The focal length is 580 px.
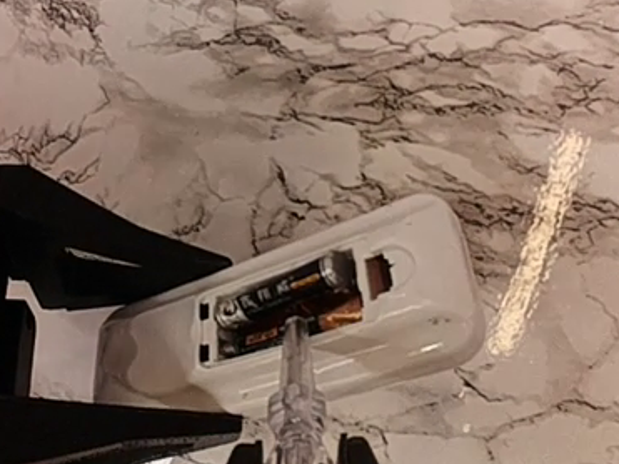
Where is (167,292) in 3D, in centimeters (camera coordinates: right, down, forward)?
(-4.6, 2.0, 18.4)

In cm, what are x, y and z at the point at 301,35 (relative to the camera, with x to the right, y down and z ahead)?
(-0.4, -9.7, 27.5)

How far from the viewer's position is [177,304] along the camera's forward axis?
0.581ft

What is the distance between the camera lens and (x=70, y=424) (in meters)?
0.134

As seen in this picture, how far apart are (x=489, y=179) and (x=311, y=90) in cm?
9.4

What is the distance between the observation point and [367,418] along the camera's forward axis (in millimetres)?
220

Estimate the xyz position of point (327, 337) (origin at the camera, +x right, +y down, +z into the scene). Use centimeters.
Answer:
(0.5, 2.7, 14.6)

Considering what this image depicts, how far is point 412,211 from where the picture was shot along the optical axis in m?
0.150

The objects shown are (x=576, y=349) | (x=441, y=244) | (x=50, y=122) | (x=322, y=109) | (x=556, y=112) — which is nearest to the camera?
(x=441, y=244)

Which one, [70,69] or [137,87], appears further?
[70,69]

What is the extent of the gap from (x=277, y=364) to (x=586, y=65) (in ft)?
0.604

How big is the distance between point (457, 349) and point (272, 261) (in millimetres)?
62

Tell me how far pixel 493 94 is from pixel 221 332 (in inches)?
6.12

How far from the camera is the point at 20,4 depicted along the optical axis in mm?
364

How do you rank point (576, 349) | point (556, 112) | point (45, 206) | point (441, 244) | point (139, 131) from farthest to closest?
1. point (139, 131)
2. point (556, 112)
3. point (576, 349)
4. point (45, 206)
5. point (441, 244)

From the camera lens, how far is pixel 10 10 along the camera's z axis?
0.366m

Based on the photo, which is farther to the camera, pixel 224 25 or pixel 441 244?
pixel 224 25

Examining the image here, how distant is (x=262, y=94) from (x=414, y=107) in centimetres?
7.5

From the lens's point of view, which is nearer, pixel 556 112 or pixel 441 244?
pixel 441 244

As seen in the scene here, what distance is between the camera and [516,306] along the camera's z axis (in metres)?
0.213

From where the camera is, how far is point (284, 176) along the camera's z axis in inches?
10.16

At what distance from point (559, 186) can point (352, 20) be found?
12.7 cm

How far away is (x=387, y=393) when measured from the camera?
0.721ft
